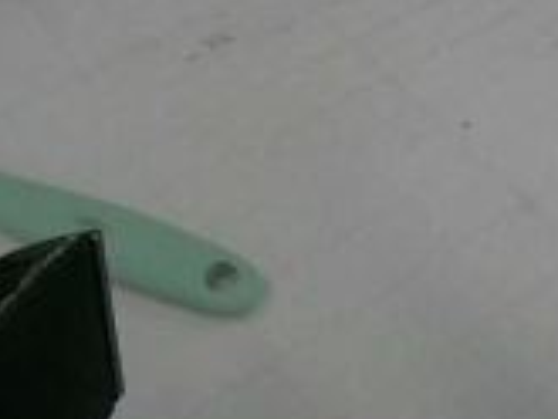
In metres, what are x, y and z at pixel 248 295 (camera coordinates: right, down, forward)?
(-0.006, 0.019, 0.166)

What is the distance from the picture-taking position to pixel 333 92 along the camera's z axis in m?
0.21

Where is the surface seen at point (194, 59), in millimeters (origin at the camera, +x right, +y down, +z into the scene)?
(-24, -45, 227)

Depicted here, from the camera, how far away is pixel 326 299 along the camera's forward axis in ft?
0.54

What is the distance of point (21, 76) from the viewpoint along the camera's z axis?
0.775 feet

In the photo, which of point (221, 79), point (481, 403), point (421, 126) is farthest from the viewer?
point (221, 79)

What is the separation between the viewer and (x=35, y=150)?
0.700 ft

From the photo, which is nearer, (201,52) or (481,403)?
(481,403)

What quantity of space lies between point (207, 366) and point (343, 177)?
0.06 meters

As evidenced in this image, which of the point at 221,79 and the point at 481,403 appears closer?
the point at 481,403

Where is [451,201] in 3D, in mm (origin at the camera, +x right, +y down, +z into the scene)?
(42, -2, 175)

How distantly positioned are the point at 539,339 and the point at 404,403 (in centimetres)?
3.2

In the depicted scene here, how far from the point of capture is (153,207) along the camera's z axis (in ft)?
0.63

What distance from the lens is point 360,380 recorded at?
15.0cm

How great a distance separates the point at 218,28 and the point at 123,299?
0.10m

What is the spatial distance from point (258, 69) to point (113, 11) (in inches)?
2.42

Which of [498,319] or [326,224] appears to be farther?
[326,224]

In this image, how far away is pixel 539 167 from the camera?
0.18 m

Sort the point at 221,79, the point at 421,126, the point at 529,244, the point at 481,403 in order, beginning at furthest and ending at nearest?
the point at 221,79 > the point at 421,126 > the point at 529,244 > the point at 481,403

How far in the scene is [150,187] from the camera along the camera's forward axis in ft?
0.64

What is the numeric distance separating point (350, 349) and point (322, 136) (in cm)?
6.5

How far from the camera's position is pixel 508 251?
0.16 m

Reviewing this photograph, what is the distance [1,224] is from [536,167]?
0.433ft
